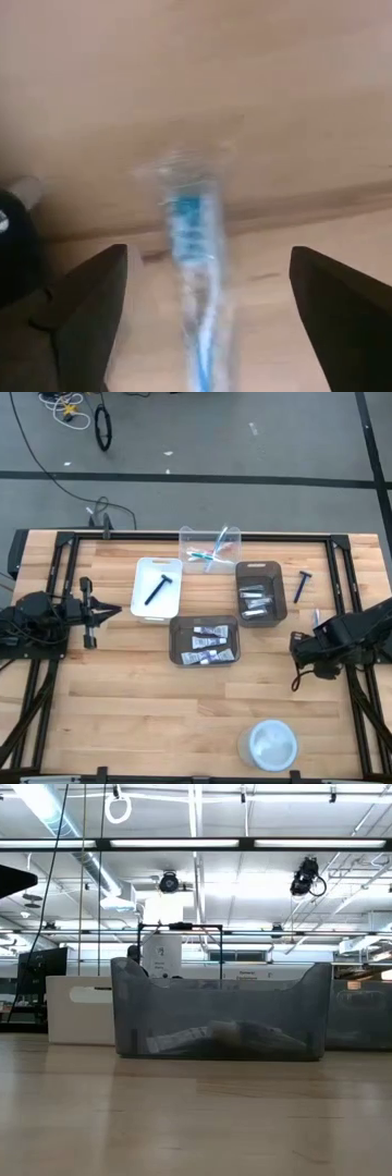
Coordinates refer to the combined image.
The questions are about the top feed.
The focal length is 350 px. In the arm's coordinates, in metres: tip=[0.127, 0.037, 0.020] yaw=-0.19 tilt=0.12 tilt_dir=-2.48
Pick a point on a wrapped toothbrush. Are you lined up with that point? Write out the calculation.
Wrapped toothbrush: at (190, 250)
Spot straight below the gripper: (215, 204)
Gap right in the image ≈ -0.010 m
Gap up in the image ≈ -0.022 m
Image right, in the arm's axes = (cos(yaw), sin(yaw)) = (cos(-0.19), sin(-0.19)) = (0.982, -0.189)
Image up, in the arm's axes = (-sin(yaw), cos(yaw)) = (0.189, 0.982)
Move = gap right × image right + gap up × image up = -0.010 × (0.982, -0.189) + (-0.022) × (0.189, 0.982) = (-0.014, -0.020) m
New position = tip + move = (0.127, 0.037) + (-0.014, -0.020) = (0.113, 0.017) m
Length of the move = √((-0.014)² + (-0.020)²) = 0.024 m
Lined up (within 0.02 m)? 0.024 ≥ 0.02, so no
